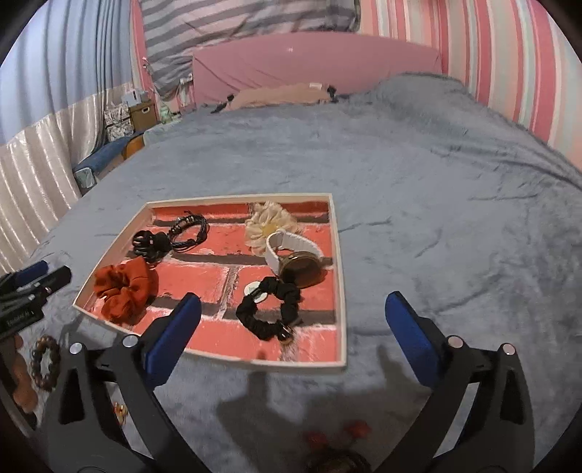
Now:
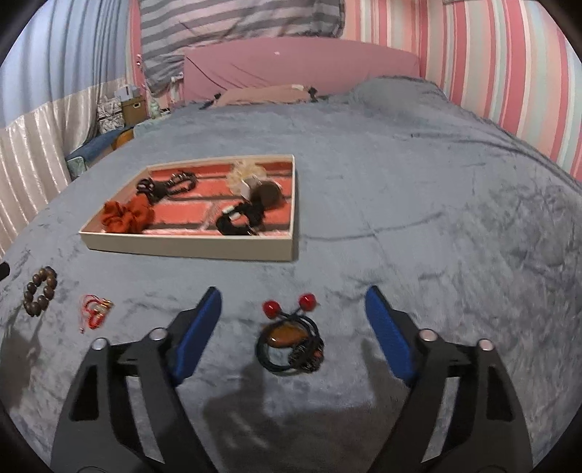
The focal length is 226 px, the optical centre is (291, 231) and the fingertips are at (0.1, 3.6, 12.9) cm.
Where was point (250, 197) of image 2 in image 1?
[280, 272]
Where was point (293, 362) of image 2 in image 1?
out of view
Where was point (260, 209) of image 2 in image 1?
[295, 295]
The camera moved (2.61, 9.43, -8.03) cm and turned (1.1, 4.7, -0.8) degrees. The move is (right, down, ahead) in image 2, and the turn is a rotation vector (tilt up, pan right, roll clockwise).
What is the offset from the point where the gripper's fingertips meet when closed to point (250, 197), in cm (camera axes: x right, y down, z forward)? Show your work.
Match in image 1: (280, 272)
Lens distortion: small
With the camera's turn undone = (280, 272) rotated by (-1.1, -4.7, 0.8) degrees = (261, 277)
Parallax in y = 277 − 197 = 80 px
Pixels from centre = 277 − 231 = 46 px
Depth = (focal length × move down − pixels from centre × move ahead) / parallax = (226 × 9.43 − 46 × (-8.03)) / 80 = (2131.18 − (-369.38)) / 80 = 2500.56 / 80 = 31.3 cm
Right of the camera = (x − centre x) × depth / focal length = (250 − 291) × 31.3 / 226 = -5.7 cm
Down from the camera = (y − centre y) × depth / focal length = (197 − 231) × 31.3 / 226 = -4.7 cm
From the fingertips = (right, down, depth) − fingertips = (-5.7, -4.7, 31.3) − (0.1, 3.6, 12.9) = (-5.8, -8.3, 18.4) cm
Between the fingers? no
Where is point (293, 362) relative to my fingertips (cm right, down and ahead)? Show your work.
Match in image 1: out of view, so can't triangulate
Depth ≈ 15.1 cm
Right of the camera ≈ 0.2 cm
Down from the camera ≈ 10.0 cm
From the fingertips = (right, down, depth) − fingertips = (0.2, 10.0, 15.1) − (0.1, 3.6, 12.9) = (0.1, 6.4, 2.2) cm
Between the fingers? no
